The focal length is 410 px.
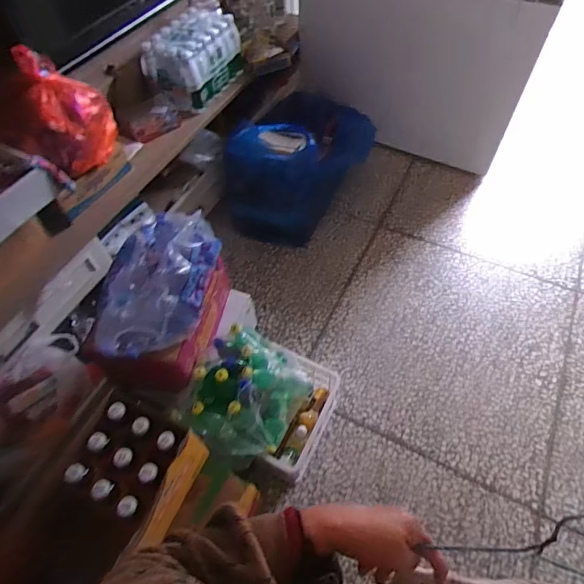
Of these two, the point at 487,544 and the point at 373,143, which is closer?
the point at 487,544

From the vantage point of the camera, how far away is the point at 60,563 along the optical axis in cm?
78.1

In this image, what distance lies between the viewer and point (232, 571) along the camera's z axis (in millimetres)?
382

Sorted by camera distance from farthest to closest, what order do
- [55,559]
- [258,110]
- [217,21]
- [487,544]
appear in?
1. [258,110]
2. [217,21]
3. [487,544]
4. [55,559]

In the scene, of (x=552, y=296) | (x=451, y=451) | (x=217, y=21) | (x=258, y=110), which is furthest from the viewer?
(x=258, y=110)

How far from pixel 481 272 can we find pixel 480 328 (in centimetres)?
28.5

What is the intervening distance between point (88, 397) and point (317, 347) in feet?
2.70

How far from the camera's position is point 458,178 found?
2050 millimetres

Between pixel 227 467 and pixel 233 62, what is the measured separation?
1.50 m

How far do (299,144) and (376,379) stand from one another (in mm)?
974

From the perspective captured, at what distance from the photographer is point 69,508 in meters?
0.81

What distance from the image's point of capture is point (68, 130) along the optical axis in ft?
3.66

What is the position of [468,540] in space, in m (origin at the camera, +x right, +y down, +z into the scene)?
(0.532, 0.751, 1.253)

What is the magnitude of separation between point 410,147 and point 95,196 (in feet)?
4.75

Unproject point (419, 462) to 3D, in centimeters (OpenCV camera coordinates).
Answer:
(42.6, 57.1, 138.6)

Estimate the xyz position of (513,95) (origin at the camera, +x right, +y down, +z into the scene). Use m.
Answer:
(0.942, -0.836, 1.763)

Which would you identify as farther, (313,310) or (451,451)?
(313,310)

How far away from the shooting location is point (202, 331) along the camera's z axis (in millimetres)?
1244

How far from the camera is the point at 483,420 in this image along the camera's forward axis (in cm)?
145.1

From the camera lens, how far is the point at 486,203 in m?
2.09

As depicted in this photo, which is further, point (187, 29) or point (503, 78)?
point (503, 78)

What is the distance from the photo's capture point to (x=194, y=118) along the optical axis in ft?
5.28

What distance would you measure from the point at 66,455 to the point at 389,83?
6.222ft
